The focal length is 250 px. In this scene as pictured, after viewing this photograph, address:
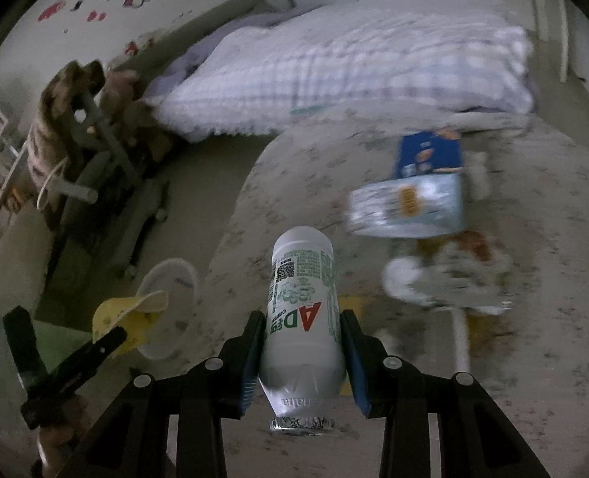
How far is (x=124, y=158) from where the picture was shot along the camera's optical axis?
102.3cm

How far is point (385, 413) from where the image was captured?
0.059m

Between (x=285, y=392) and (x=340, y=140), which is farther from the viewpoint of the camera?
(x=340, y=140)

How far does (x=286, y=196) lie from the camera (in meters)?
0.350

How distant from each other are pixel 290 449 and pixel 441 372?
0.160 metres

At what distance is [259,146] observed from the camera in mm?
1062

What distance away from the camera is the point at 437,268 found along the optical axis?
0.177 m

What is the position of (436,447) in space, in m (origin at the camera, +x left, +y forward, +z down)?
(-0.119, 0.124, 0.174)

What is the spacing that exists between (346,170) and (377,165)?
0.045 m

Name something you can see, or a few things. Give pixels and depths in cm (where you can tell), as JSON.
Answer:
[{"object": "yellow cup", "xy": [133, 313]}, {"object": "white plastic bottle", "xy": [301, 317], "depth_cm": 9.8}, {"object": "blue carton", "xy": [429, 153], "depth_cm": 21.7}, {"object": "bin", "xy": [169, 277], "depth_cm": 44.7}, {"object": "pale packet", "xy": [409, 205], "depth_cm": 19.9}]

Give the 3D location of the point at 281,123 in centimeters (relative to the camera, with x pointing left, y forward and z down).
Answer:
(3.2, 54.8, -27.8)

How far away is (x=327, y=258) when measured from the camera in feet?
0.435

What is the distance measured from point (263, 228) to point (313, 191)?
85 mm

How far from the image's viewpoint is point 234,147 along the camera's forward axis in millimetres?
1154

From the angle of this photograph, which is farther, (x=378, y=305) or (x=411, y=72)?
(x=411, y=72)

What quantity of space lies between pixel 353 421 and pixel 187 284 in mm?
427

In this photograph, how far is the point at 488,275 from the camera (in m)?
0.146

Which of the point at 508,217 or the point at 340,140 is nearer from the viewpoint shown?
the point at 508,217
